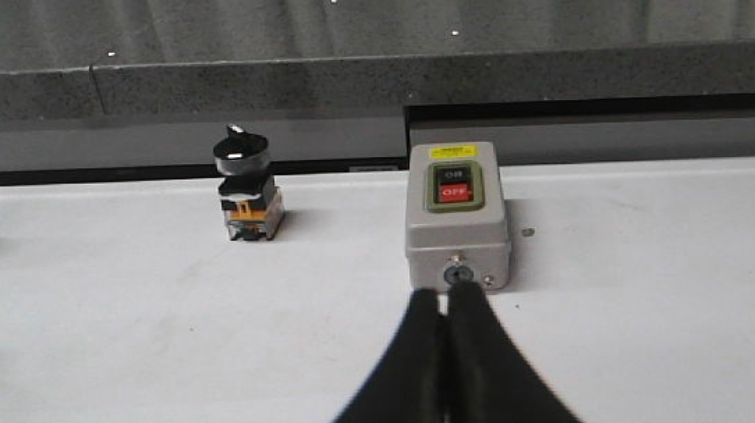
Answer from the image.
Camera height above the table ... 10.2 inches
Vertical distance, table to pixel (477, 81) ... 2.9 inches
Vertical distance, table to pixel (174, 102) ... 2.7 inches
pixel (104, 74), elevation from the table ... 3.6 inches
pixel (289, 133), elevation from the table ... 1.3 inches
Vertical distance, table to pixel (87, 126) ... 1.8 inches
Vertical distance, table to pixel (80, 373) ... 0.0 inches
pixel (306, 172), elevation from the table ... 0.0 inches
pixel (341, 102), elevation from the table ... 2.4 inches
